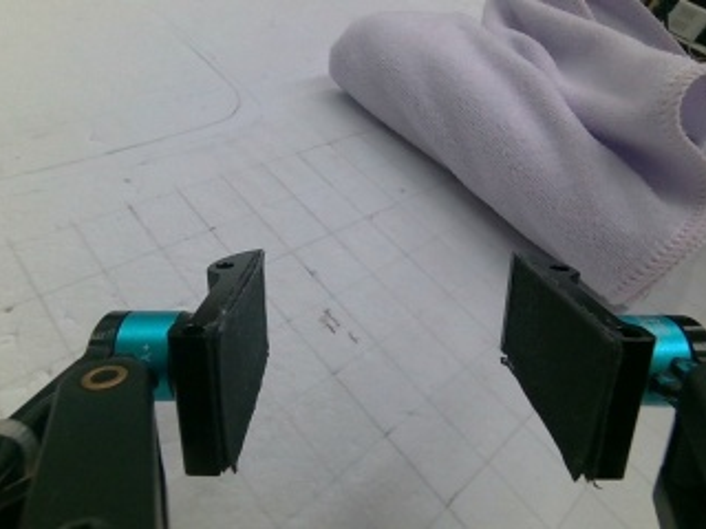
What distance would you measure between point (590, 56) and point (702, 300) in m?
0.121

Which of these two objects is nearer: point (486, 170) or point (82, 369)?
point (82, 369)

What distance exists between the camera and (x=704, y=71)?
172mm

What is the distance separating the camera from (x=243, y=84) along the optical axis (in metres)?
0.246

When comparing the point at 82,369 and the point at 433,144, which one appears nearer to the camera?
the point at 82,369

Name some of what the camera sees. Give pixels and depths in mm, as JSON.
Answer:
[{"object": "towel", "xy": [579, 133], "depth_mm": 184}]

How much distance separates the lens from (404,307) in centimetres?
17.1

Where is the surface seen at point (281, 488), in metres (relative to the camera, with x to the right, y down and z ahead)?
(-0.018, 0.056, 0.119)

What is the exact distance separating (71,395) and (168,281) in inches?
3.76

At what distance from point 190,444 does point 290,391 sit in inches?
2.65

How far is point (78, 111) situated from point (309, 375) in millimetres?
154

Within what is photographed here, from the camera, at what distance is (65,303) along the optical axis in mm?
138

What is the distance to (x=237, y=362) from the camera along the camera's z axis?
79 mm

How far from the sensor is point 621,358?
7.0 centimetres

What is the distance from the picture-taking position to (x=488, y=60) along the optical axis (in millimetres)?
207

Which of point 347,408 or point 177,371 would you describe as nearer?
point 177,371

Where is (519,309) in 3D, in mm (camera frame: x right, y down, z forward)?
(34, 9, 100)

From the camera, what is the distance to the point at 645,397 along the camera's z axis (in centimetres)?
7.6
